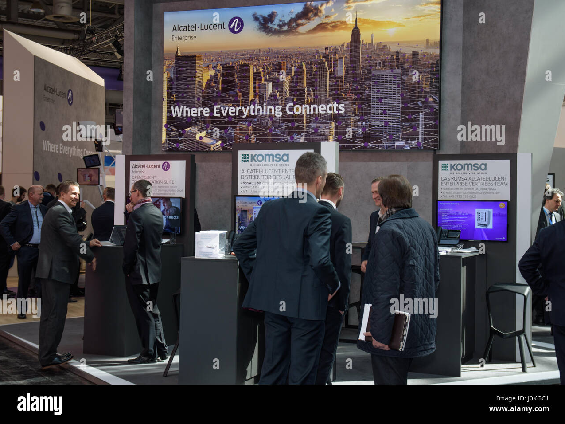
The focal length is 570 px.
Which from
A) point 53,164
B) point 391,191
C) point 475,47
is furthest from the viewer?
point 53,164

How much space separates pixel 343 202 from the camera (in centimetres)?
717

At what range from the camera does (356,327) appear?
6.81 metres

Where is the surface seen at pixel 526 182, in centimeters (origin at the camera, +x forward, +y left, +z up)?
(527, -227, 27)

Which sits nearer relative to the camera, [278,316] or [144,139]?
[278,316]

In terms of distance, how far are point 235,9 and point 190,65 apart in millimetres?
947

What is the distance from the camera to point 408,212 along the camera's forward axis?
2786mm

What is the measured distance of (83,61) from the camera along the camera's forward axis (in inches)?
732

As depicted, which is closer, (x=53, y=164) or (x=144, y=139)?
(x=144, y=139)

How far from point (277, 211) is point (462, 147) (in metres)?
4.31

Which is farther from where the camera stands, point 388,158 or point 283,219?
point 388,158

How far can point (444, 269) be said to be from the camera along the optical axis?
473cm

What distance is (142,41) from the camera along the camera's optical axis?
764 centimetres

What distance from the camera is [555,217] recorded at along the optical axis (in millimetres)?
6930

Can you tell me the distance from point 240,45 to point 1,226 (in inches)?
152

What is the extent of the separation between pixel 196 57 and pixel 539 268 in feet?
18.3

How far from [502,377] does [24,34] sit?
1432cm

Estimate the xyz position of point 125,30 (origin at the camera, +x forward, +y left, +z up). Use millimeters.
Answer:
(7553, 2088, 2416)

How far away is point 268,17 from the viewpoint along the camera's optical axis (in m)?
7.34

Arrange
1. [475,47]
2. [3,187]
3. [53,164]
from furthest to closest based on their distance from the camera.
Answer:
[53,164] > [3,187] > [475,47]

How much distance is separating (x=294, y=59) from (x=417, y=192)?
2301 millimetres

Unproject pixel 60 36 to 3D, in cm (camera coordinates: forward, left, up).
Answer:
(1487, 582, 459)

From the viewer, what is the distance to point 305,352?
3.09 meters
